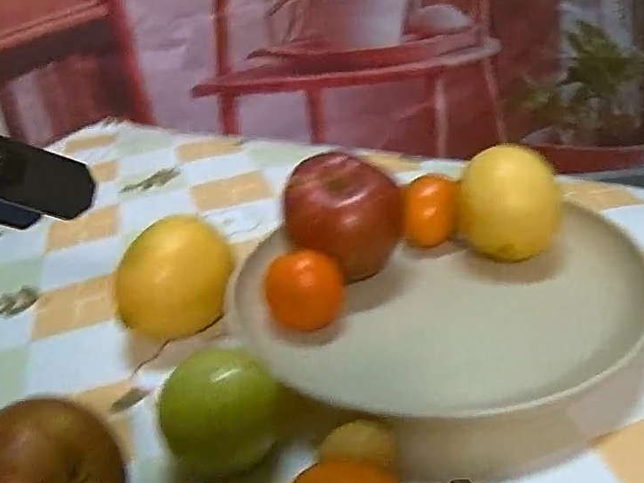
7.7 cm of clearance, enough for the apple at (344,207)? Yes or no?
Answer:
Yes
what depth is the green fruit at (216,406) at
Round it.
Answer:
Approx. 22 cm
please estimate depth for the apple at (344,207)
Round it.
Answer:
Approx. 30 cm
